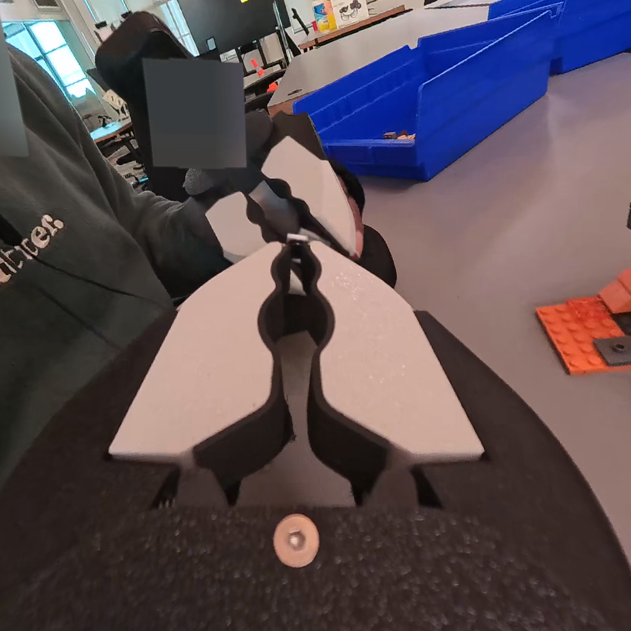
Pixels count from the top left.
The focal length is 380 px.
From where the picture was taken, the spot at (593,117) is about 411 mm away.
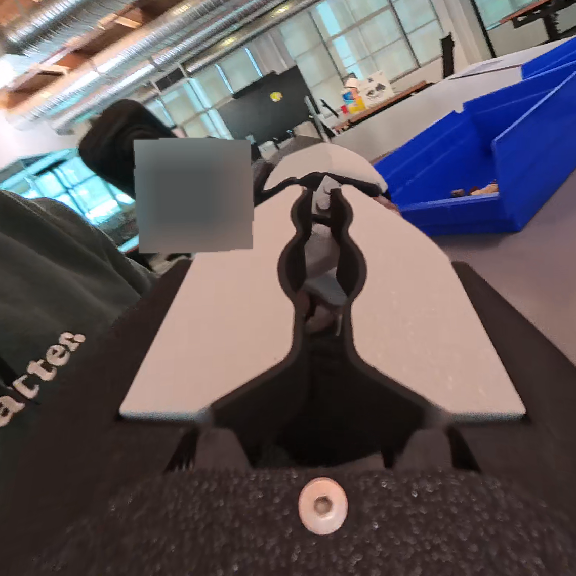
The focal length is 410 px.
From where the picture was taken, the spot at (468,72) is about 1423 mm away.
